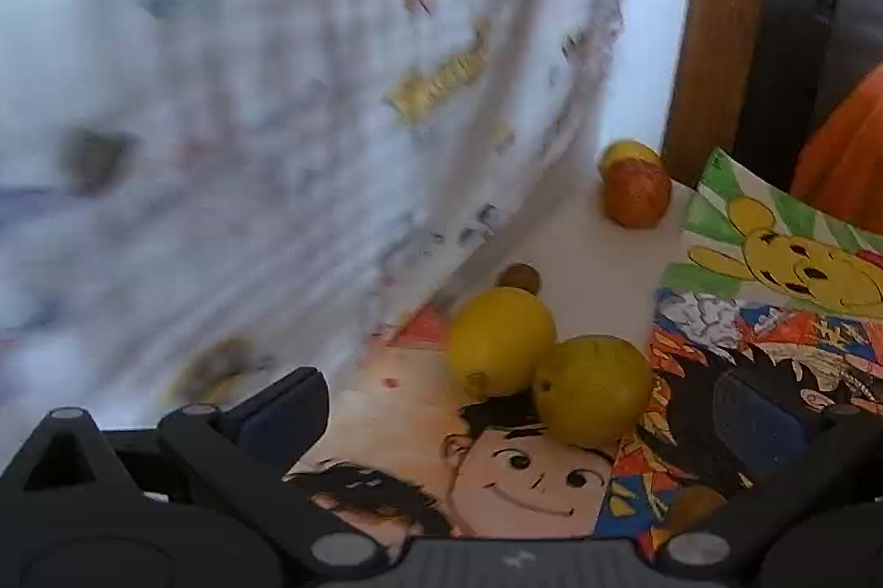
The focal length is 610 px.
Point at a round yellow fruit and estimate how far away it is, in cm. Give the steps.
Pixel: (499, 336)
Edge pixels: (467, 390), (528, 293)
Apparent span = sqrt((528 - 467)**2 + (390 - 293)**2) = 115 px
Physical span ~ 5.7 cm
Distance = focal length * physical span / apparent span = 610 * 5.7 / 115 = 30.2 cm
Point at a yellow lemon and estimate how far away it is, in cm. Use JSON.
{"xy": [627, 148], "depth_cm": 57.1}
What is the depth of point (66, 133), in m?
0.095
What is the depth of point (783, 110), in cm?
76.5
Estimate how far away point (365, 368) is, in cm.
28.6
